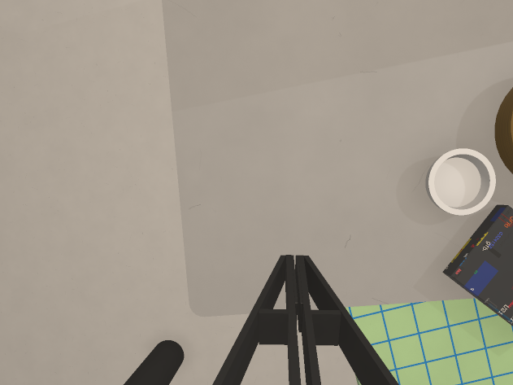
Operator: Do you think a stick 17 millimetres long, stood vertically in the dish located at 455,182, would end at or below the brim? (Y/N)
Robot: N
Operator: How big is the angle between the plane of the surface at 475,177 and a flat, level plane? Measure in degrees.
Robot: 0 degrees
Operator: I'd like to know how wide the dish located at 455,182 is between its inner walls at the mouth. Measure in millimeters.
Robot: 46 millimetres
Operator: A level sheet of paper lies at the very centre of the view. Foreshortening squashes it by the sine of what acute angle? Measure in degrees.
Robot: 86 degrees
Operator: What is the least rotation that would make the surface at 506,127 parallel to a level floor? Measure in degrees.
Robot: 89 degrees
